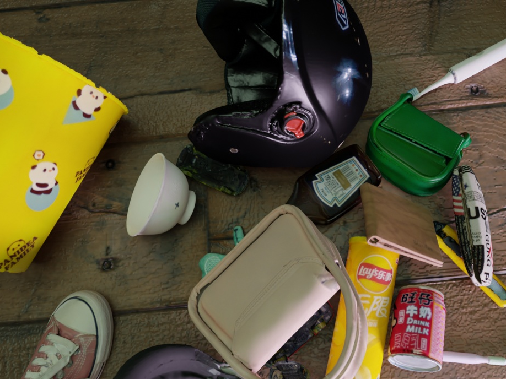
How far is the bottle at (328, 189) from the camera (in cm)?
70.8
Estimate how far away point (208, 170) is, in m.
0.713
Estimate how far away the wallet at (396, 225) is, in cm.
66.4
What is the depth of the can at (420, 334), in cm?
64.1
